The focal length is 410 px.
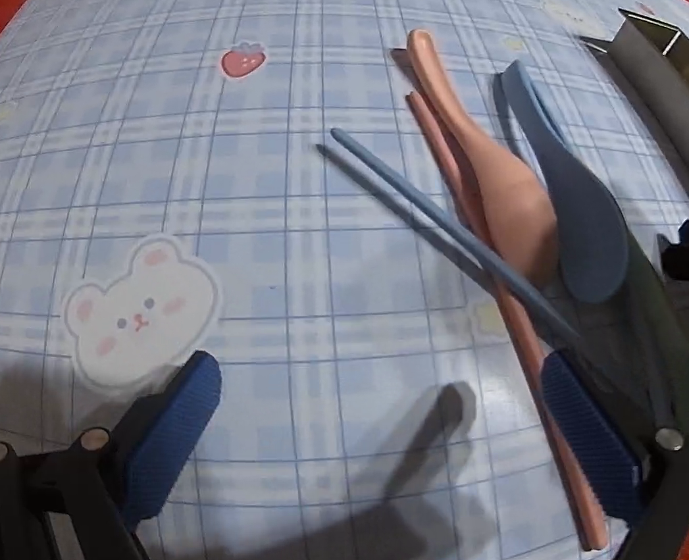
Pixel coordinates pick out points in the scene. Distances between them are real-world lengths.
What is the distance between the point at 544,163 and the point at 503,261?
61 mm

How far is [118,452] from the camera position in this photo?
71 millimetres

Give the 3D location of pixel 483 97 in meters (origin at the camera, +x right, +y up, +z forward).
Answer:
(0.074, 0.098, 0.194)

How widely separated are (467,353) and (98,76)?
0.793 feet

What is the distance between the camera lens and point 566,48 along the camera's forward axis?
227 mm

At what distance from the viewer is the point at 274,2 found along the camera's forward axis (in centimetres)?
21.5

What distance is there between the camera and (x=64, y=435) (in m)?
0.12

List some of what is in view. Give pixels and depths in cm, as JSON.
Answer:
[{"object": "table", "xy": [284, 19], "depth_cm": 20.8}]

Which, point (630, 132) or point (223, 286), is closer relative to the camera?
point (223, 286)

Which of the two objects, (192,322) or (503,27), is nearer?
(192,322)

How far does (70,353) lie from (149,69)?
0.508 ft

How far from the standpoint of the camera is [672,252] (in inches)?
5.84

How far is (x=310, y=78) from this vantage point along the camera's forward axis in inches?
7.42

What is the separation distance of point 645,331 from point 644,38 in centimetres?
21.6

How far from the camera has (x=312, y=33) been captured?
0.668 feet

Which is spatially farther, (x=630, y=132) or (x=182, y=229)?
(x=630, y=132)

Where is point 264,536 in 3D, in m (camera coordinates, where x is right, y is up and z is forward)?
(-0.029, -0.087, 0.116)

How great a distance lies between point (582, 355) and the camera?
14.4cm
